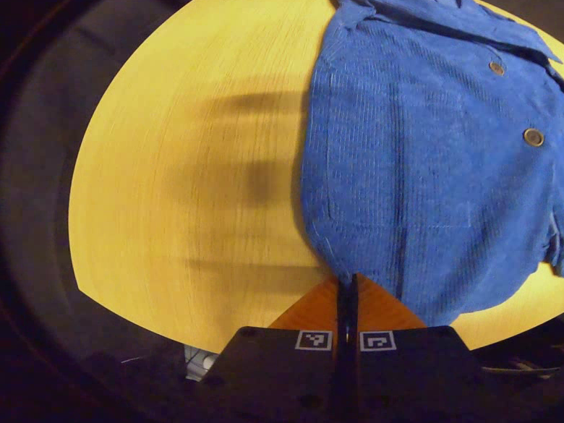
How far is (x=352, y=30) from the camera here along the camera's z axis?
17.8 centimetres

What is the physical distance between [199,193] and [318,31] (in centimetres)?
24.3

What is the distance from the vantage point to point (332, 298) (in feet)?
0.38

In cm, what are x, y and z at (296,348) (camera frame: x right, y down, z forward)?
(0.1, 5.7, 7.1)

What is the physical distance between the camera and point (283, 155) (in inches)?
7.20

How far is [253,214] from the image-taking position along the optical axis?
187 mm

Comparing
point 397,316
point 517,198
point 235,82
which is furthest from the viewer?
point 235,82

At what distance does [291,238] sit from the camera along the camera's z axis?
0.18 m

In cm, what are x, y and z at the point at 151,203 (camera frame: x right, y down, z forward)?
(-14.2, -0.7, 22.0)

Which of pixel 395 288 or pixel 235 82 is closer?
pixel 395 288

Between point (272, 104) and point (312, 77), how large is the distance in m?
0.05

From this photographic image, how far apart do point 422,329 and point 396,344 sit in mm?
15

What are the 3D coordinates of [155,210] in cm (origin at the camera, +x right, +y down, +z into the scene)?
(-13.6, 0.1, 21.8)

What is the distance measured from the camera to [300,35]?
19.7 centimetres

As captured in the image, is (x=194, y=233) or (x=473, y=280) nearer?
(x=473, y=280)

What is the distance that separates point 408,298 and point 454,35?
0.34m

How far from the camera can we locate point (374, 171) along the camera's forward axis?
0.525ft

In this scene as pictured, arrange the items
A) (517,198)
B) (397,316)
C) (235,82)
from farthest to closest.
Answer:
(235,82)
(517,198)
(397,316)

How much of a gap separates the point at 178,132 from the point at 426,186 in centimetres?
24.4

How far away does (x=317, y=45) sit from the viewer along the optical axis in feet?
0.62

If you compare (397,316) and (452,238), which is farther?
(452,238)

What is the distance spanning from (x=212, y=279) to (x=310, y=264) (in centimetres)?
9.1

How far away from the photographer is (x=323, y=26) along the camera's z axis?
0.19 metres
